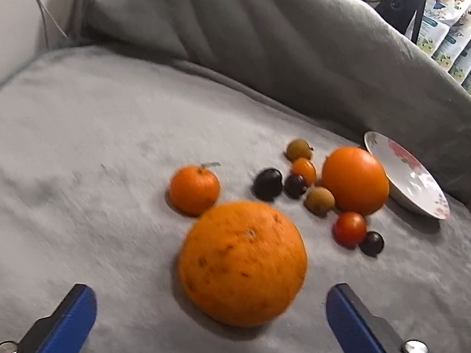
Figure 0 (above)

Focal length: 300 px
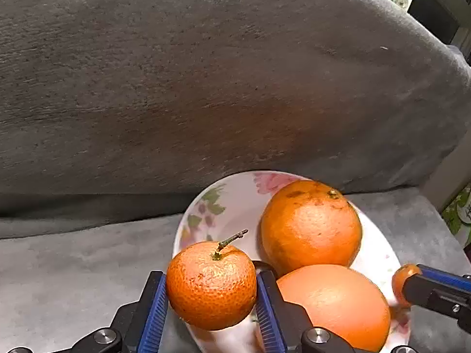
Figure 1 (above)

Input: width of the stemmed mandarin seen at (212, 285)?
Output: 3 cm
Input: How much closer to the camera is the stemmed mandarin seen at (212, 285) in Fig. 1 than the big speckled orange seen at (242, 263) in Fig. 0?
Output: 4 cm
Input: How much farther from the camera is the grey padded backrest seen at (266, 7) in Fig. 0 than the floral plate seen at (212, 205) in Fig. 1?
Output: 11 cm
